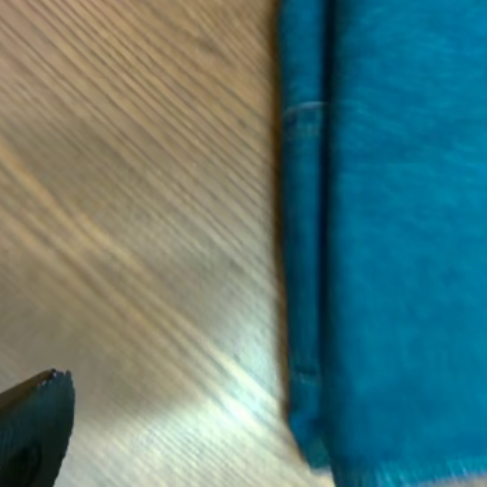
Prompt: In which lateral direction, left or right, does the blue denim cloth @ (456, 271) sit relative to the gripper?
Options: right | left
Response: right

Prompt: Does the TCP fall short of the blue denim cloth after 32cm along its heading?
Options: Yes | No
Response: No

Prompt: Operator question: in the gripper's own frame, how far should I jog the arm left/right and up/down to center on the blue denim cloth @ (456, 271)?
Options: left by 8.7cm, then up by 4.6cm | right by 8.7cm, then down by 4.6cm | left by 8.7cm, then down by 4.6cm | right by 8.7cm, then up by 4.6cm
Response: right by 8.7cm, then down by 4.6cm

